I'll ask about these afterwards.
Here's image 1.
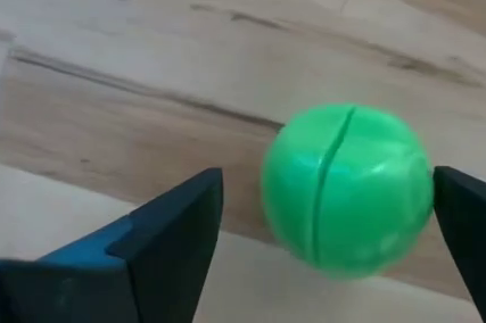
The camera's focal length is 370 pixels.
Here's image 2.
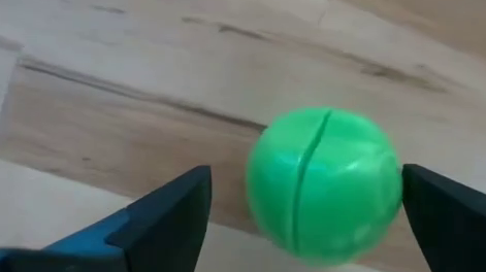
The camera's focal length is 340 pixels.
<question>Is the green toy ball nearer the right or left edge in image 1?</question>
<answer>Right.</answer>
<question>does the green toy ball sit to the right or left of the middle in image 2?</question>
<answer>Right.</answer>
